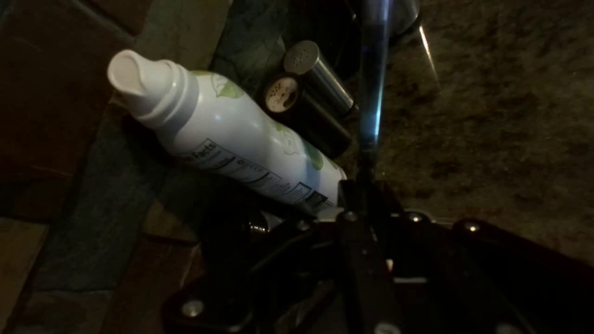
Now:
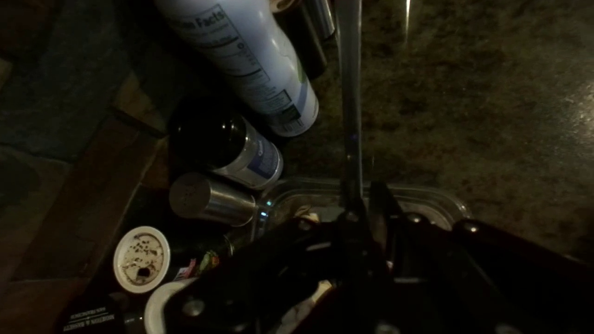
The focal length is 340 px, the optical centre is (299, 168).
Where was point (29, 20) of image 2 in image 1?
[60, 187]
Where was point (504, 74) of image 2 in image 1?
[542, 118]
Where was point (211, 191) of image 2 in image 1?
hidden
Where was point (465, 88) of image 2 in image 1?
[500, 141]
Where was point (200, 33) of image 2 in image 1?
[199, 162]
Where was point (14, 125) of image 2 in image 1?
[56, 271]
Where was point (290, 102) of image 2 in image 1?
[310, 190]
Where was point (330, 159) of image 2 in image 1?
hidden
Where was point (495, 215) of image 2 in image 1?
hidden
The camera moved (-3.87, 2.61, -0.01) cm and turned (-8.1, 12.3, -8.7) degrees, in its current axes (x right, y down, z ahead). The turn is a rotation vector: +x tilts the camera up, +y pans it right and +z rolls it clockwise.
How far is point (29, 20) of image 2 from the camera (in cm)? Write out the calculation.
In image 1: (60, 187)
Lens distortion: small
With the camera's turn undone = (60, 187) rotated by (8.1, -12.3, 8.7) degrees = (-70, 87)
Disparity in x = -70 - 29 = -99 px
Pixels from centre = -70 - 299 = -369 px
Depth = (focal length * move right - pixels from centre * move ahead) / disparity = (340 * (-3.87) - (-369) * (-0.01)) / (-99) = (-1315.8 - 3.69) / (-99) = -1319.49 / (-99) = 13.3 cm
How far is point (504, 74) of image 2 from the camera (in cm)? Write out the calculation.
In image 1: (542, 118)
Lens distortion: small
With the camera's turn undone = (542, 118) rotated by (8.1, -12.3, 8.7) degrees = (457, 106)
Disparity in x = 457 - 504 = -47 px
Pixels from centre = 457 - 299 = 158 px
Depth = (focal length * move right - pixels from centre * move ahead) / disparity = (340 * (-3.87) - 158 * (-0.01)) / (-47) = (-1315.8 - (-1.58)) / (-47) = -1314.22 / (-47) = 28.0 cm
